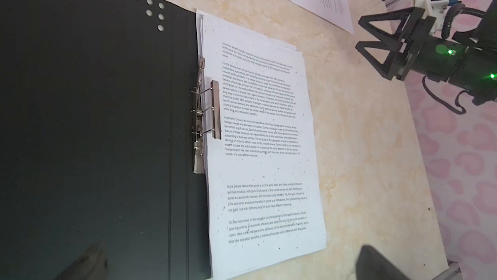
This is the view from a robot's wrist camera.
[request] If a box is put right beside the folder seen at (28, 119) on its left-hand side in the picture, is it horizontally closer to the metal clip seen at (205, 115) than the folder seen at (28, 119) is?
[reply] no
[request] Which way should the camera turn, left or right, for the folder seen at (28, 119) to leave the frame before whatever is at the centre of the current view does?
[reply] right
